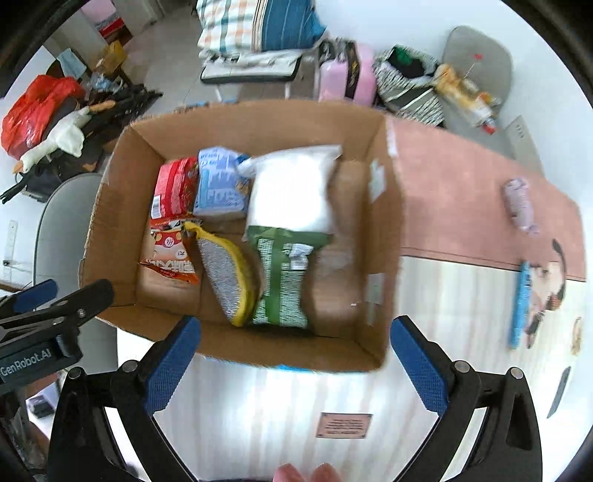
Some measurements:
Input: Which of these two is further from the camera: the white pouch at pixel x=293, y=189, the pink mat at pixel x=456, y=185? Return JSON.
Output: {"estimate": "pink mat"}
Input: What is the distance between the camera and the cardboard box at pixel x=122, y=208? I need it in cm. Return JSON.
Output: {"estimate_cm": 23.5}
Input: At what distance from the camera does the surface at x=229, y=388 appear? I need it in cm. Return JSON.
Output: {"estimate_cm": 25.1}
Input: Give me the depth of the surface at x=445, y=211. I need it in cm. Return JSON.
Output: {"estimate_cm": 27.5}
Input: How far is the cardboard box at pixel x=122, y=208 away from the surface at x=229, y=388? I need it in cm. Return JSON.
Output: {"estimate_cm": 27.4}
